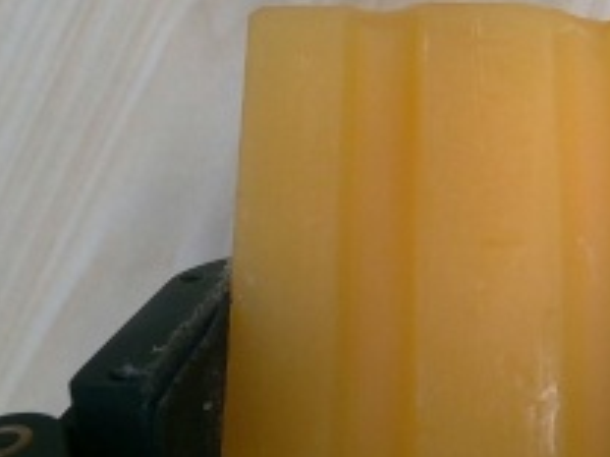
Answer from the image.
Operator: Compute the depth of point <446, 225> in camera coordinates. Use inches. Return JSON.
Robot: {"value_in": 3.0}
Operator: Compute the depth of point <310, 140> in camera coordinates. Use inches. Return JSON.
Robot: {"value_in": 3.3}
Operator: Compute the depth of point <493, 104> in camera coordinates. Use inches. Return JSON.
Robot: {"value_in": 3.1}
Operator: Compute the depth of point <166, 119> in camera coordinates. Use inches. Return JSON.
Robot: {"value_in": 7.5}
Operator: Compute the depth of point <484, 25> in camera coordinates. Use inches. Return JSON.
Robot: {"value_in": 3.2}
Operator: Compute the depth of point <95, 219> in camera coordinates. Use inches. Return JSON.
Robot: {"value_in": 7.5}
